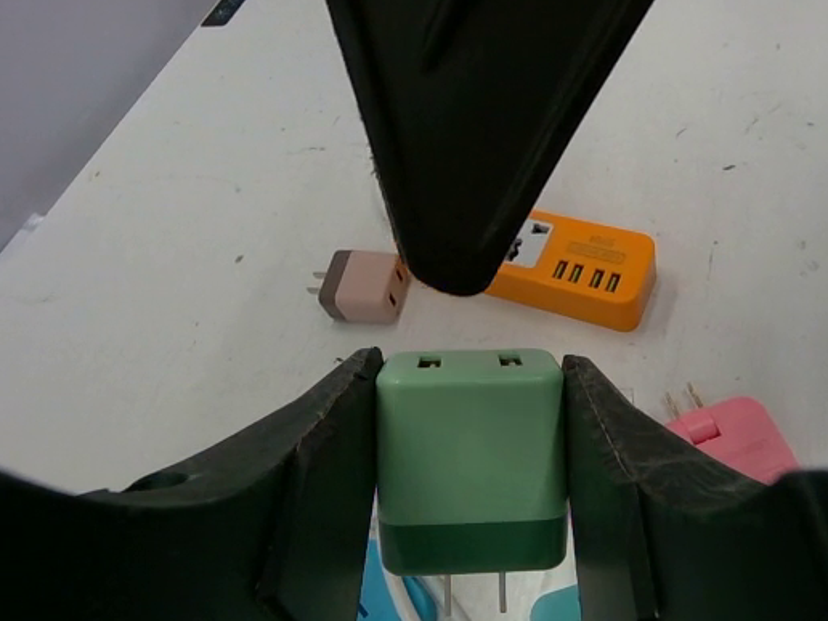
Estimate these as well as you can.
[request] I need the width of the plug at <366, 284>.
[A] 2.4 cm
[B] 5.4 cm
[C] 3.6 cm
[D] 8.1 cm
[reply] [B]
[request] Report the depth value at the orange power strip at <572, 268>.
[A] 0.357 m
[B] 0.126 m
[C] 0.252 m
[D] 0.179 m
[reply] [A]
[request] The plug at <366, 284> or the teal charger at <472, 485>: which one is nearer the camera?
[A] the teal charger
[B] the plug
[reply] [A]
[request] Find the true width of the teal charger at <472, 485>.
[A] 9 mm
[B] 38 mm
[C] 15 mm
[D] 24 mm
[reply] [B]
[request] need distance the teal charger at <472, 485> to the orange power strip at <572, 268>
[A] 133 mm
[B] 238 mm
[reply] [B]
